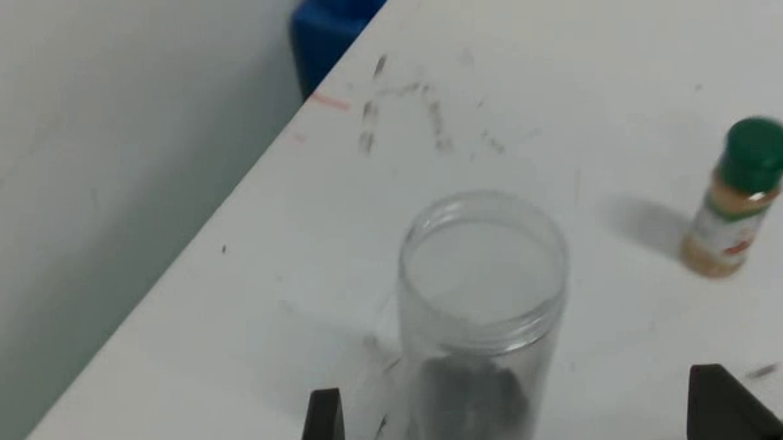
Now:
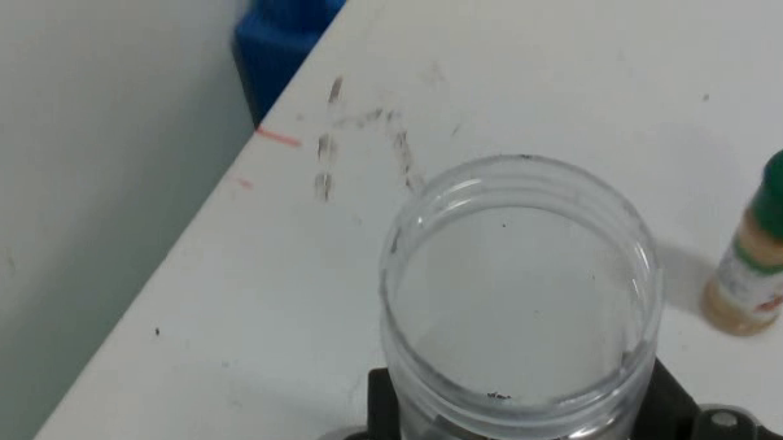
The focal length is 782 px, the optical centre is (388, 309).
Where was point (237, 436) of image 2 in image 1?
[287, 337]
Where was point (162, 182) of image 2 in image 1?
[221, 145]
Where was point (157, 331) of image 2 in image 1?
[224, 249]
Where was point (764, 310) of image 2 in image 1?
[730, 254]
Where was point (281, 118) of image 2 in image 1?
[333, 86]
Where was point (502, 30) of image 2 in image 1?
[527, 21]
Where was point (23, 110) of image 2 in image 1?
[115, 69]
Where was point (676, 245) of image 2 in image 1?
[662, 205]
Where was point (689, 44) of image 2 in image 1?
[688, 41]
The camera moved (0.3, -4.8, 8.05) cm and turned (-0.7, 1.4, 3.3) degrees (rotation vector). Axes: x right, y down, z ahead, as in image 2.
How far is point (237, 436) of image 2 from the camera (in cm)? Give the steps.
Same point in image 1: (287, 337)
Lens distortion: small
Without the rotation = (287, 337) rotated by (0.7, -1.4, -3.3) degrees = (269, 334)
Parallax in y = 334 − 436 = -102 px
Pixels from centre = 334 − 309 = 25 px
Depth = (focal length × move down − pixels from centre × move ahead) / parallax = (782 × (-4.8) − 25 × 8.05) / (-102) = (-3753.6 − 201.25) / (-102) = -3954.85 / (-102) = 38.8 cm
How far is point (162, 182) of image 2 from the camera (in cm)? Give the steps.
Same point in image 1: (221, 145)
Lens distortion: small
Without the rotation = (221, 145) rotated by (0.7, -1.4, -3.3) degrees = (191, 145)
Parallax in y = 145 − 182 = -37 px
Pixels from centre = 145 − 309 = -164 px
Depth = (focal length × move down − pixels from centre × move ahead) / parallax = (782 × (-4.8) − (-164) × 8.05) / (-37) = (-3753.6 − (-1320.2)) / (-37) = -2433.4 / (-37) = 65.8 cm
